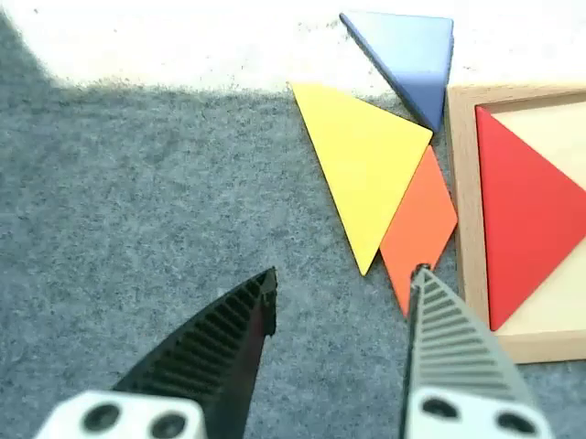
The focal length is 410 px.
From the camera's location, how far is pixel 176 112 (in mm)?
194

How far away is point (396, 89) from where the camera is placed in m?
0.183

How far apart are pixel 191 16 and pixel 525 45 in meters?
0.148

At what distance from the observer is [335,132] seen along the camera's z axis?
18.7 cm

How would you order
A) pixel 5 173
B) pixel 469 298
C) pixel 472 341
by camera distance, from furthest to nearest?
pixel 5 173 > pixel 469 298 > pixel 472 341

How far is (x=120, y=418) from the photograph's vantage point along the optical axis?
72mm

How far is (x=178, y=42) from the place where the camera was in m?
0.191

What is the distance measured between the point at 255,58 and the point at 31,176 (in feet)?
0.403

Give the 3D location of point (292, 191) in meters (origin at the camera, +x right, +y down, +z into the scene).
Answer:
(0.000, -0.013, 0.191)

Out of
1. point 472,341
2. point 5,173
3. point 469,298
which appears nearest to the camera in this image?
point 472,341

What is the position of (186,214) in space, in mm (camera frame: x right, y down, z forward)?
(-50, -3, 195)

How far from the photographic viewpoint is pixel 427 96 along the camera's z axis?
0.178m

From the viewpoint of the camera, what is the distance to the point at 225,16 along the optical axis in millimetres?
189

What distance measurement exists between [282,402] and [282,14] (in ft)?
0.597

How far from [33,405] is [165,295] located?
0.095 m

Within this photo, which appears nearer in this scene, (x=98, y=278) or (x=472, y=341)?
(x=472, y=341)

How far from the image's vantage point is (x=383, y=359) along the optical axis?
7.66 inches

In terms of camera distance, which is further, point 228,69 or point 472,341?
point 228,69

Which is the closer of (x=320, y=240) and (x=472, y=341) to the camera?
(x=472, y=341)

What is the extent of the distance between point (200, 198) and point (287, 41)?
0.267 ft

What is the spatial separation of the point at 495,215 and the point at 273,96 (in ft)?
0.362

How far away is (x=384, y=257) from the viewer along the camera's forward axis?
0.184 m

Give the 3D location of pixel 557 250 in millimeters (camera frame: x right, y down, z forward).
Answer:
(111, 13, 175)
